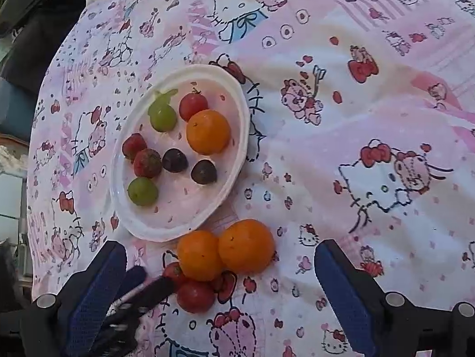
the loose oranges aperture needed	4.3 centimeters
less depth (the plate vs the bedspread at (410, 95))	the bedspread
